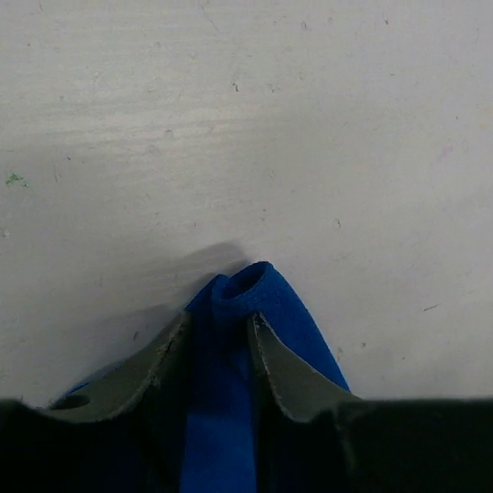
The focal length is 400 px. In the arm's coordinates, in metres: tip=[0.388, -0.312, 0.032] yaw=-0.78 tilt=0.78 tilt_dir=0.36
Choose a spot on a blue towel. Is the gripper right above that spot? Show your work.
Blue towel: at (219, 457)
Going straight down, the gripper lands at: (216, 312)
Offset right in the image: about 0.005 m
Offset up in the image: about -0.069 m
Image right, in the arm's axes = (cos(yaw), sin(yaw)) = (cos(-0.78), sin(-0.78)) = (0.711, -0.703)
Image up, in the arm's axes = (-sin(yaw), cos(yaw)) = (0.703, 0.711)
Move = offset right * image right + offset up * image up = 0.005 * (0.711, -0.703) + (-0.069) * (0.703, 0.711) = (-0.045, -0.053) m
Goal = tip + move = (0.388, -0.312) + (-0.045, -0.053) = (0.343, -0.365) m
Length of the move = sqrt((-0.045)^2 + (-0.053)^2) = 0.070 m
Lined up (within 0.02 m)? 0.070 >= 0.02, so no
